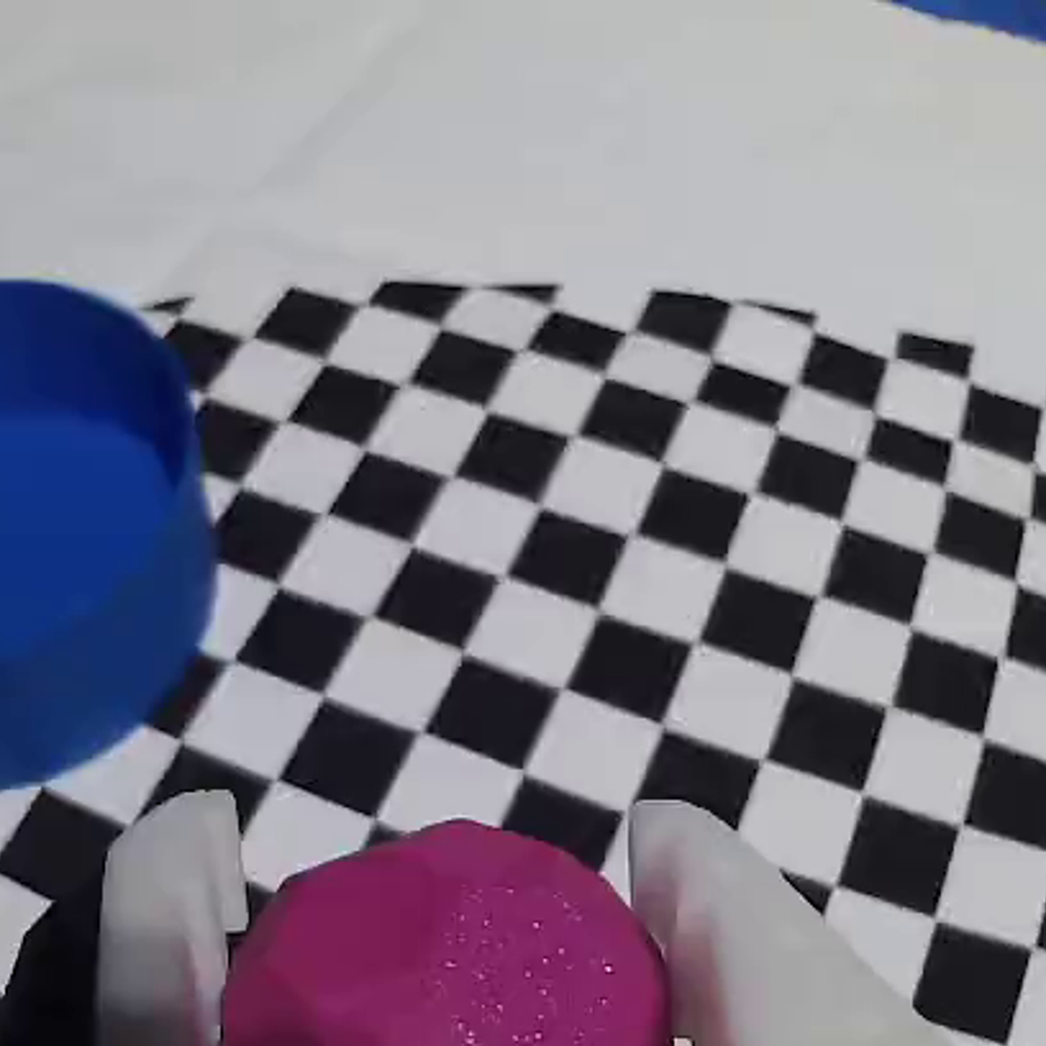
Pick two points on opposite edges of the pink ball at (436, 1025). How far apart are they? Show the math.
True span ≈ 3.3 cm
Edge pixels: (224, 1025), (670, 1025)
Span in the image = 670 - 224 = 446 px
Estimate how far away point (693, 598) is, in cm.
28.1
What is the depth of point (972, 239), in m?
0.355
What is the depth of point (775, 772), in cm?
25.7
